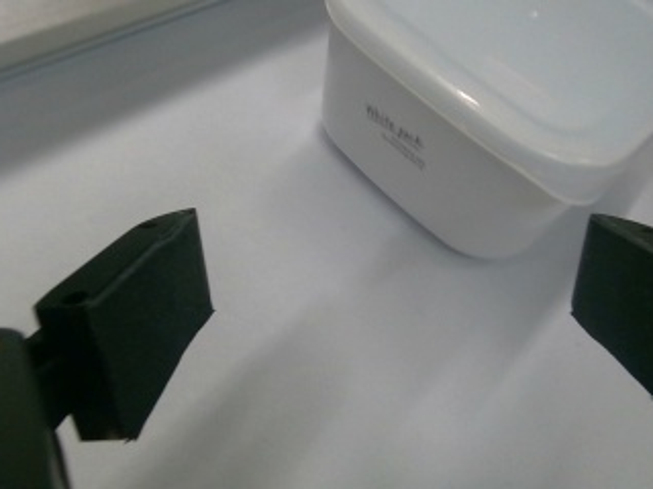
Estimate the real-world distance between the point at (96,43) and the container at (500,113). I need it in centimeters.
roughly 17.7 centimetres
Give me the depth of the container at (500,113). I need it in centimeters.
roughly 11.5 centimetres
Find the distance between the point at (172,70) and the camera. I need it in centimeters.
roughly 20.1 centimetres
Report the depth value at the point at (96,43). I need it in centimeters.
roughly 20.0 centimetres
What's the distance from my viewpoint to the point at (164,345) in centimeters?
roughly 8.5 centimetres
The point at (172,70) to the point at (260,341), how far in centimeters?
roughly 13.2 centimetres
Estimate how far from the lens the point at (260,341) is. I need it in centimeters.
roughly 14.2 centimetres
